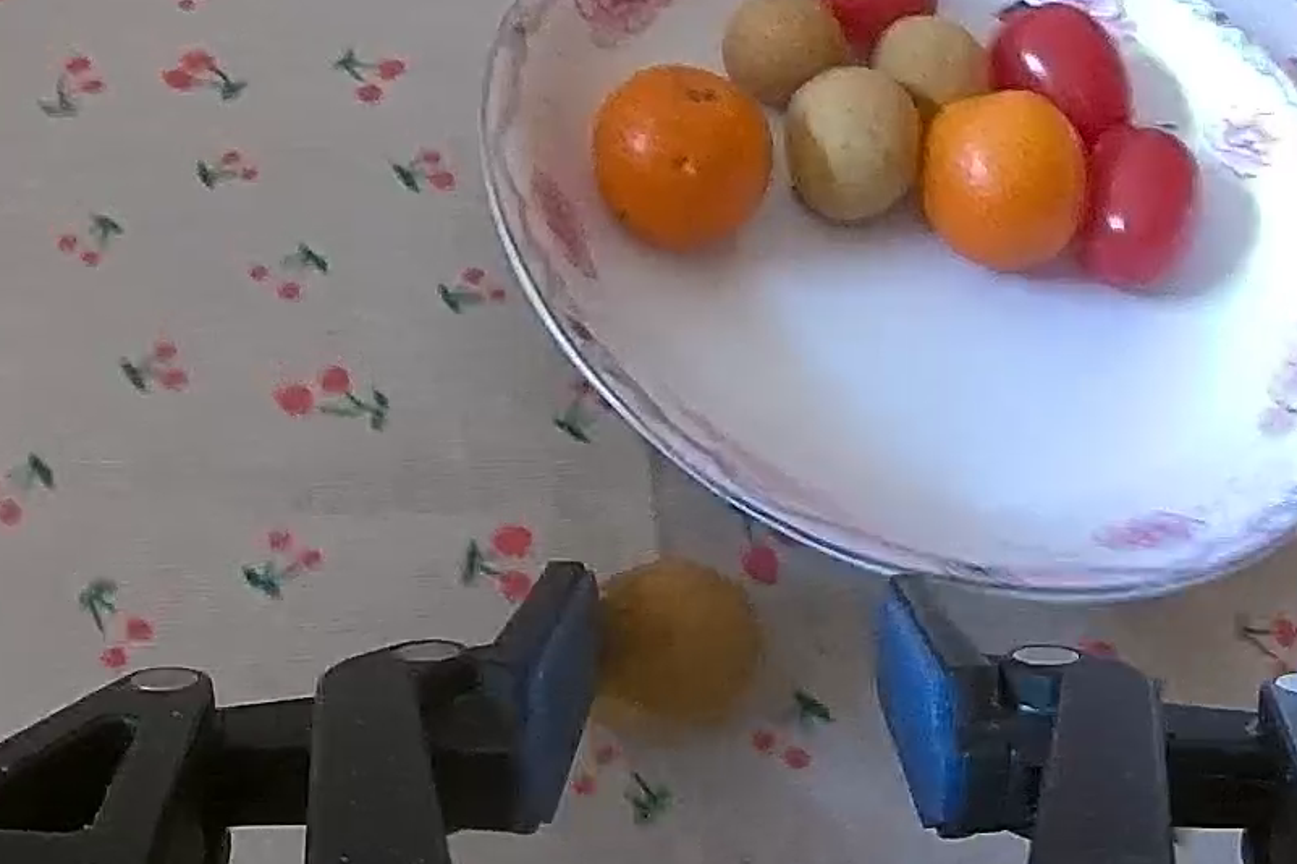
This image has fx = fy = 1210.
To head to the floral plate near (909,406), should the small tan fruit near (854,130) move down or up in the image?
Down.
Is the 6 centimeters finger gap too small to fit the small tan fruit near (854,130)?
No.
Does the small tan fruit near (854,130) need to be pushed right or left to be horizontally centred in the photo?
Left.
